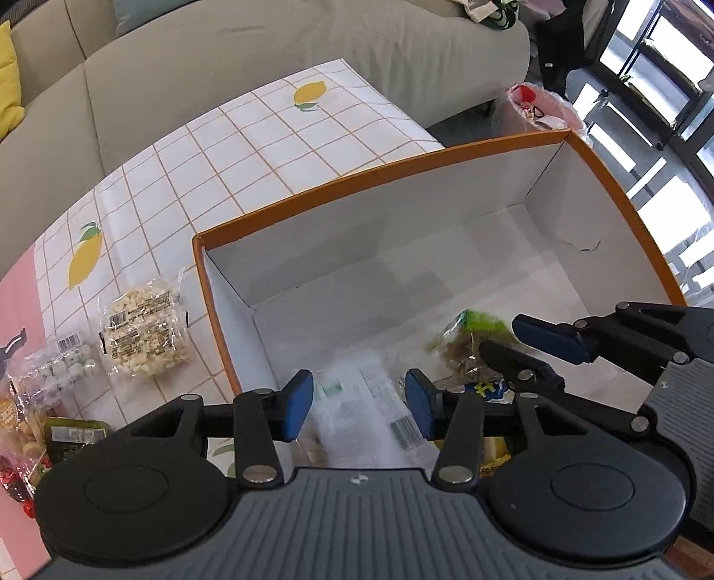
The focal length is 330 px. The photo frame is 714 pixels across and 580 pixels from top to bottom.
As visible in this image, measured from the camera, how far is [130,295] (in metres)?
0.237

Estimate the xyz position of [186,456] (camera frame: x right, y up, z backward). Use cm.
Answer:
(-3.8, -3.5, -6.0)

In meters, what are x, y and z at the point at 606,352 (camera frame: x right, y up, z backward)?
(0.124, -0.027, -0.132)

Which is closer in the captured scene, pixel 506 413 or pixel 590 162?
pixel 506 413

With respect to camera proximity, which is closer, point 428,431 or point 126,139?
point 428,431

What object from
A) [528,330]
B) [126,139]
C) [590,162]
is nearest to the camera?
[528,330]

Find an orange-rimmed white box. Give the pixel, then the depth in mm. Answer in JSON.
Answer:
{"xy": [357, 179], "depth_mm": 174}

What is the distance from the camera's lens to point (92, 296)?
259mm

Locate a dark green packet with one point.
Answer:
(72,437)

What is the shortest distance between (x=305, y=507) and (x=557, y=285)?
0.317m

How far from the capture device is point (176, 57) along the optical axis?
1.303ft

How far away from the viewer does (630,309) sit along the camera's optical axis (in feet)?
0.427

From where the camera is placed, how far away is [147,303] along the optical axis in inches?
9.25

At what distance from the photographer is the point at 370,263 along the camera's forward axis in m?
0.280

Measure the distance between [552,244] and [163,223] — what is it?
397mm

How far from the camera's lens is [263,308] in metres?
0.259

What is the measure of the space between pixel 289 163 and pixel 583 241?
0.301 meters

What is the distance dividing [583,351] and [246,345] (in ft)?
0.612

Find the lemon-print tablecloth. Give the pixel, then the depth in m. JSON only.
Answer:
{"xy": [277, 134], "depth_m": 0.337}

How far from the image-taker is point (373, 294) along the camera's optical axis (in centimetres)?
27.2
